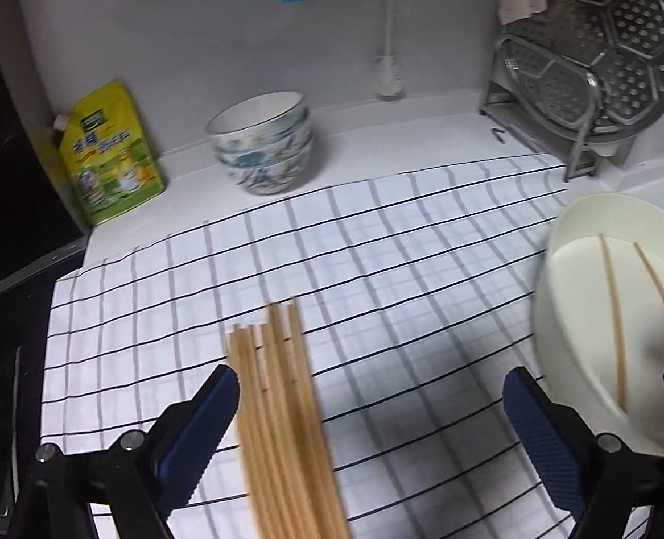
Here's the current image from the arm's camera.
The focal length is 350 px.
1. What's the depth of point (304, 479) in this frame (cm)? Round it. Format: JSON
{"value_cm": 22}
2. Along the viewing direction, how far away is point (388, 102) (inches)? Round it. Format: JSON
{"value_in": 19}
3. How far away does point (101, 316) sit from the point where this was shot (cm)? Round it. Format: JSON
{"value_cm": 32}
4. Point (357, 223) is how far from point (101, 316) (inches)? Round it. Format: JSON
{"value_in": 12}
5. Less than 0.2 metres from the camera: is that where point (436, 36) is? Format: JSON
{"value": false}
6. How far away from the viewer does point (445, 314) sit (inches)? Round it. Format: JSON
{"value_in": 12}
